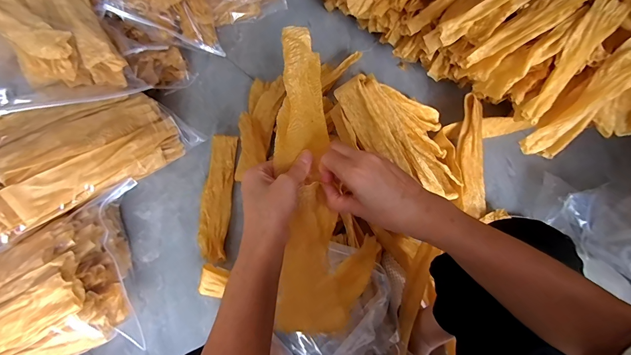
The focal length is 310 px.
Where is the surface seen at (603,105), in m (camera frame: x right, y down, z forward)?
(0.627, -0.157, 0.670)

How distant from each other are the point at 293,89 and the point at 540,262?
31.3 cm

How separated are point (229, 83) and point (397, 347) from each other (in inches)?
33.19

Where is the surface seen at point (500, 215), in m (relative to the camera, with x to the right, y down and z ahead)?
(0.471, 0.097, 0.783)

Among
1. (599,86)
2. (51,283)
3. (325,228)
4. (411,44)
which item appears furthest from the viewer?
(411,44)

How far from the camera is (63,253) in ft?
1.982

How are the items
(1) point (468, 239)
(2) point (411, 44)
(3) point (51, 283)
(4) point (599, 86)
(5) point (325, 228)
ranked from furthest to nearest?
(2) point (411, 44), (4) point (599, 86), (3) point (51, 283), (5) point (325, 228), (1) point (468, 239)

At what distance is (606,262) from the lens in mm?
739

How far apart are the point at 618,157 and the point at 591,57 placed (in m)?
0.360

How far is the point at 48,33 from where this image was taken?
27.54 inches

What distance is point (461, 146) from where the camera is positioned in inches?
31.86

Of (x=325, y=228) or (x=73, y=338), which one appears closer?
(x=325, y=228)

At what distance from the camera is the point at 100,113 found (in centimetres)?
70.3

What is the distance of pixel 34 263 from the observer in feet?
1.902

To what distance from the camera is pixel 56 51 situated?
27.03 inches

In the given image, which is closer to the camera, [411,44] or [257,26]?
[411,44]

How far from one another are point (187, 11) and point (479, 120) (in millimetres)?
897

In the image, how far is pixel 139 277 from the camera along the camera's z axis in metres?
0.754

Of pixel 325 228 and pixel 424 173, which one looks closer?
pixel 325 228

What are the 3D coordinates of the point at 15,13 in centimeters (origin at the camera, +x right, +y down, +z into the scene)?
(-67.6, -37.0, 69.5)

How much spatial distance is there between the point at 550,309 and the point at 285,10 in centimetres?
104.3

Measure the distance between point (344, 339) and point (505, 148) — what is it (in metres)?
0.675

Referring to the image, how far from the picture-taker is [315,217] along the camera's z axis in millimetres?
339
